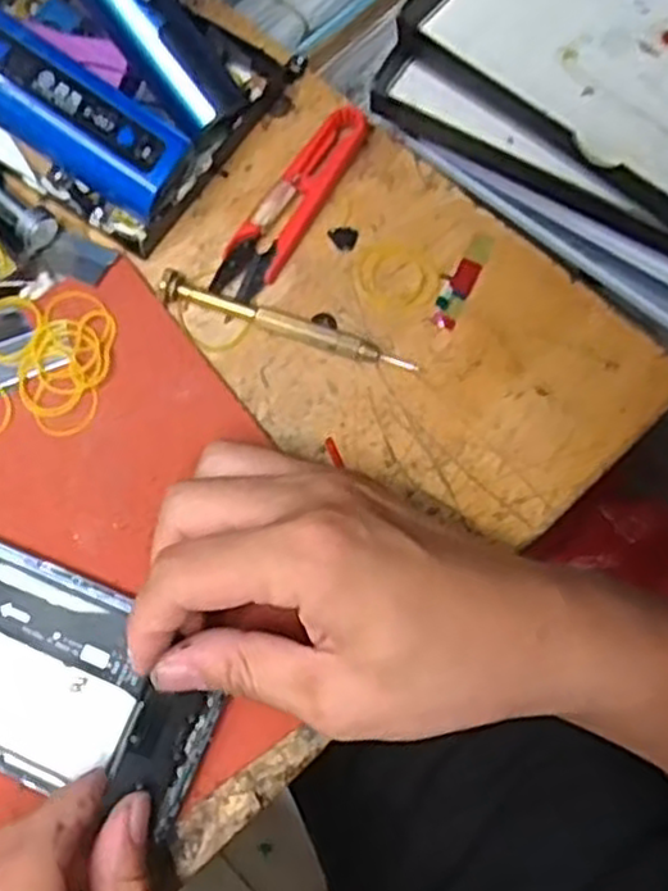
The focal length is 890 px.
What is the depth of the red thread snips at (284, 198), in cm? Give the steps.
Edges: (358, 108), (218, 293)
True span across the view ≈ 9.6 cm
Span in the image = √((358 - 218)² + (293 - 108)²) = 232 px
Depth = focal length · true span / span in the image = 890 · 9.6 / 232 = 36.8 cm
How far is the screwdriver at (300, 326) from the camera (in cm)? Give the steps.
Edges: (158, 286), (417, 365)
True span across the view ≈ 10.9 cm
Span in the image = √((417 - 158)² + (365 - 286)²) = 271 px
Depth = focal length · true span / span in the image = 890 · 10.9 / 271 = 35.8 cm
